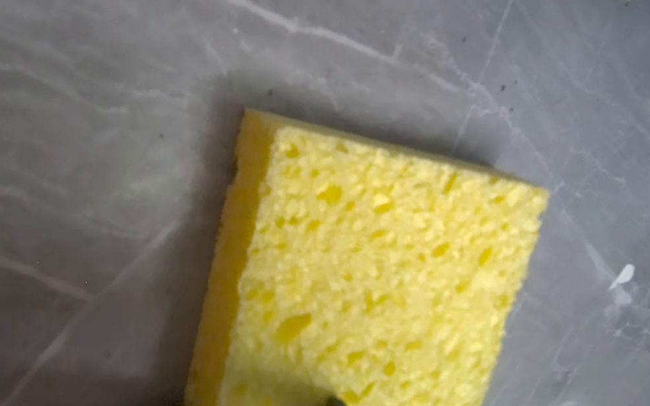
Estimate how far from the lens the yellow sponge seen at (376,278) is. About 94 mm from the camera.
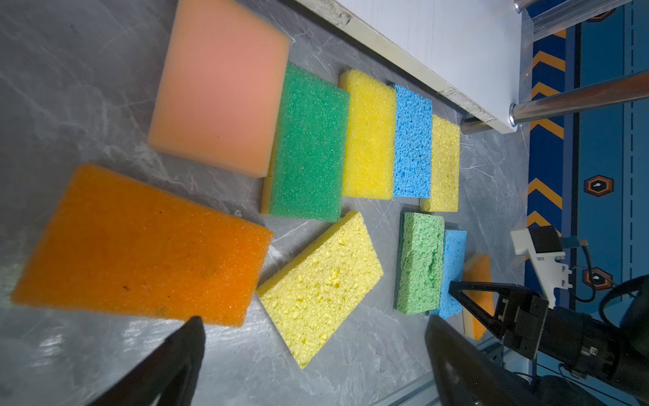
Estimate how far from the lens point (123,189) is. About 126 mm from the camera.
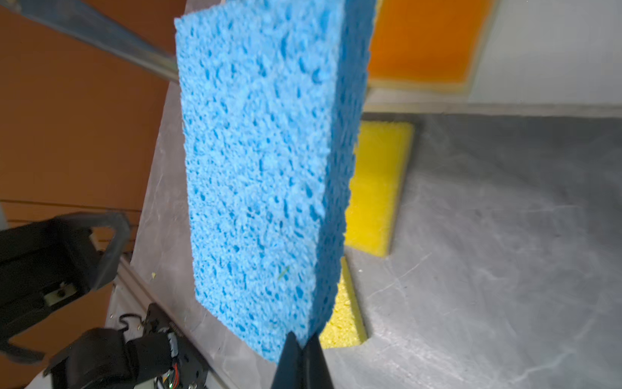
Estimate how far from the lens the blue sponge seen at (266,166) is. About 82 mm from the camera.
